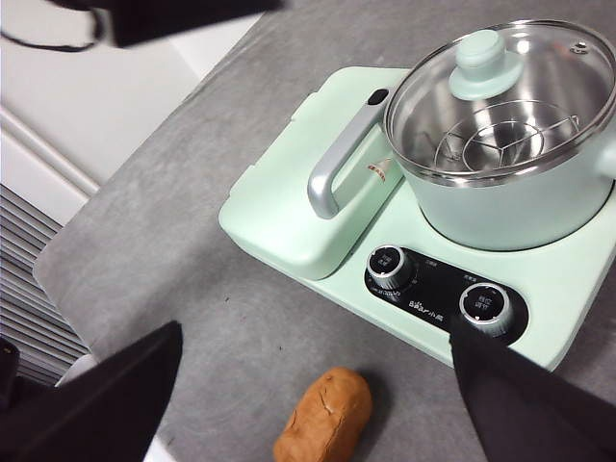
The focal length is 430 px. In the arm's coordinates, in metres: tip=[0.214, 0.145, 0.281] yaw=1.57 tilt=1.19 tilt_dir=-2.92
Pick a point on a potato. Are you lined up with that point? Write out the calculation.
Potato: at (328, 419)
Where the gripper would land if it went straight down: below the image
Gap right in the image ≈ -0.098 m
Gap up in the image ≈ 0.062 m
Image right, in the arm's axes = (cos(yaw), sin(yaw)) = (cos(1.57), sin(1.57)) = (0.001, 1.000)
Image up, in the arm's axes = (-sin(yaw), cos(yaw)) = (-1.000, 0.001)
Move = gap right × image right + gap up × image up = -0.098 × (0.001, 1.000) + 0.062 × (-1.000, 0.001) = (-0.062, -0.098) m
Target = tip + move = (0.214, 0.145) + (-0.062, -0.098) = (0.152, 0.047) m
Distance to move = √((-0.062)² + (-0.098)²) = 0.116 m
Lined up (within 0.02 m)? 0.116 ≥ 0.02, so no
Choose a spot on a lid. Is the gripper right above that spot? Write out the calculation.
Lid: at (499, 106)
Where the gripper would land if it went straight down: below the image
Gap right in the image ≈ 0.091 m
Gap up in the image ≈ 0.229 m
Image right, in the arm's axes = (cos(yaw), sin(yaw)) = (cos(1.57), sin(1.57)) = (0.001, 1.000)
Image up, in the arm's axes = (-sin(yaw), cos(yaw)) = (-1.000, 0.001)
Move = gap right × image right + gap up × image up = 0.091 × (0.001, 1.000) + 0.229 × (-1.000, 0.001) = (-0.229, 0.091) m
Target = tip + move = (0.214, 0.145) + (-0.229, 0.091) = (-0.015, 0.236) m
Distance to move = √((-0.229)² + 0.091²) = 0.246 m
Lined up (within 0.02 m)? 0.246 ≥ 0.02, so no
